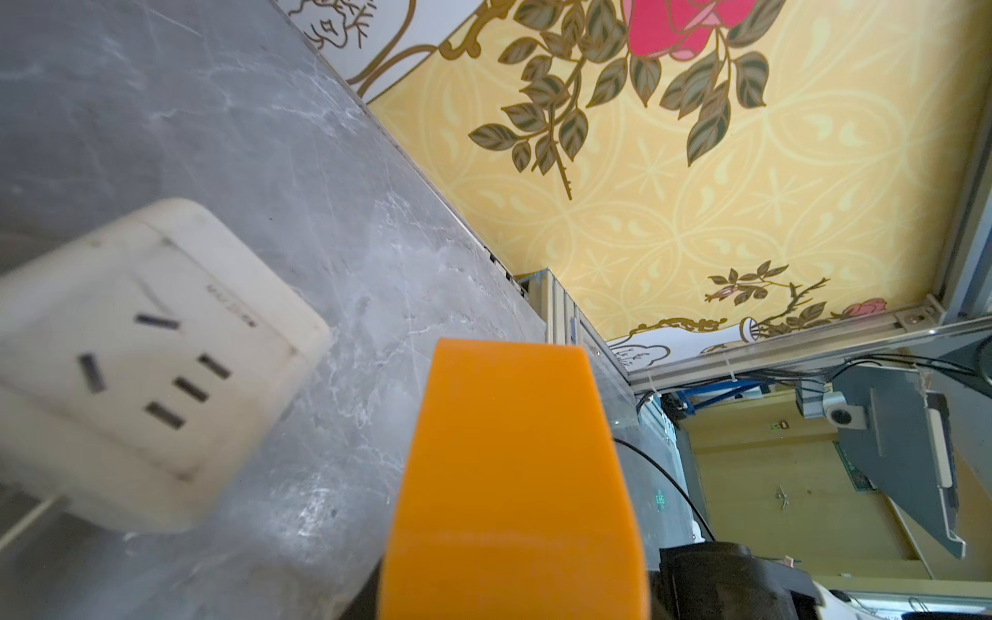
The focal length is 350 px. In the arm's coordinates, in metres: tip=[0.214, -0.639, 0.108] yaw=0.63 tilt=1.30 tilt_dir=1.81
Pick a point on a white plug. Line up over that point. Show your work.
White plug: pixel (163, 347)
Going straight down, the gripper lands at: (311, 519)
Error right in the image ≈ -0.076 m
Error up in the image ≈ 0.022 m
Image right, in the arm's axes = (cos(yaw), sin(yaw)) = (cos(0.63), sin(0.63)) = (0.808, 0.589)
Image up, in the arm's axes = (-sin(yaw), cos(yaw)) = (-0.589, 0.808)
Move = error right × image right + error up × image up = -0.076 × (0.808, 0.589) + 0.022 × (-0.589, 0.808) = (-0.074, -0.027) m
Target = tip + move = (0.214, -0.639) + (-0.074, -0.027) = (0.140, -0.666) m
Length of the move = √((-0.074)² + (-0.027)²) = 0.079 m
Already lined up (within 0.02 m)? 0.079 ≥ 0.02, so no
